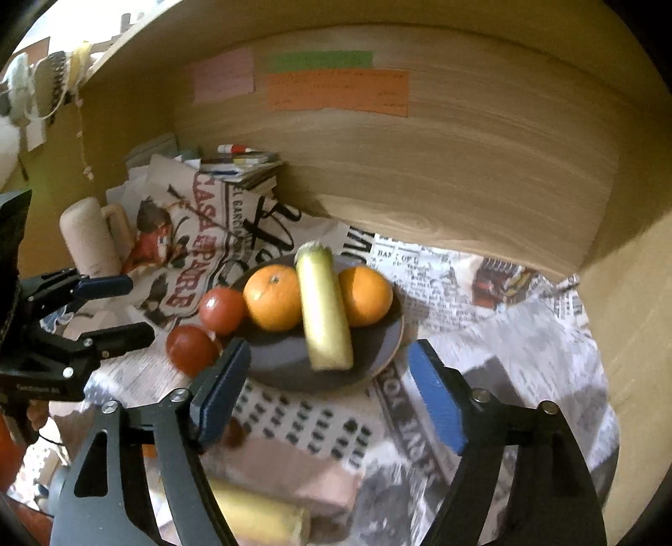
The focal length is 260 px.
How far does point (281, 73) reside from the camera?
0.289 m

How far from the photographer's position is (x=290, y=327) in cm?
24.4

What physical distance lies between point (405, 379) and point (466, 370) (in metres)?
0.067

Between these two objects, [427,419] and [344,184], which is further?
[344,184]

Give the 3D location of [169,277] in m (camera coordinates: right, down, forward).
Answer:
(-0.230, 0.000, 0.324)

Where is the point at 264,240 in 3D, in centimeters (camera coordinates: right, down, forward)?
(-9.5, -5.6, 37.4)

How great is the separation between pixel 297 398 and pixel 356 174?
0.979 feet

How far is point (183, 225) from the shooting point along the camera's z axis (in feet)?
1.169

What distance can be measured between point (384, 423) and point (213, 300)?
0.185m

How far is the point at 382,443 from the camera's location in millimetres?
173

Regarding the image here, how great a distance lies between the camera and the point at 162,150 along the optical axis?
40.5cm

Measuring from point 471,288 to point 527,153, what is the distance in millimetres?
203

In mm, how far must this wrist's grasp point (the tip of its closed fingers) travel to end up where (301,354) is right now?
115

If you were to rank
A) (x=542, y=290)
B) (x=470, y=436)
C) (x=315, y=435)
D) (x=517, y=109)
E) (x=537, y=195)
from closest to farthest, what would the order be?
(x=470, y=436), (x=315, y=435), (x=517, y=109), (x=537, y=195), (x=542, y=290)

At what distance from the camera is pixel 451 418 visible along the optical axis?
66 mm

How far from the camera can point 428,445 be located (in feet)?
0.553

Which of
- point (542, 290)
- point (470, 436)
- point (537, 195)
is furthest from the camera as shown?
point (542, 290)

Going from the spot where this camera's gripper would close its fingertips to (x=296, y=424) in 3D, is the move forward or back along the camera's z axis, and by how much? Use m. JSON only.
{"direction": "forward", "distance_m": 0.057}

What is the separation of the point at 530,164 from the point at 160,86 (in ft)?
2.132

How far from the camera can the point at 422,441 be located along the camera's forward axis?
0.565 feet

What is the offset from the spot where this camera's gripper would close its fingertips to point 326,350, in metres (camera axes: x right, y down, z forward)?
(-0.003, 0.022, 0.073)

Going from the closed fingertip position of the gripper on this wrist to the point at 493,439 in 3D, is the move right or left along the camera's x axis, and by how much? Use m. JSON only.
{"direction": "right", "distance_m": 0.045}

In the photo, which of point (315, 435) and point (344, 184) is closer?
point (315, 435)

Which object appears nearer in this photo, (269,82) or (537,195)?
(537,195)

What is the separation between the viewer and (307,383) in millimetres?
203

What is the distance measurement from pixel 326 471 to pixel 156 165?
1.479 feet

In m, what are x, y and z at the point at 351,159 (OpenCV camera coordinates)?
(0.032, -0.168, 0.341)
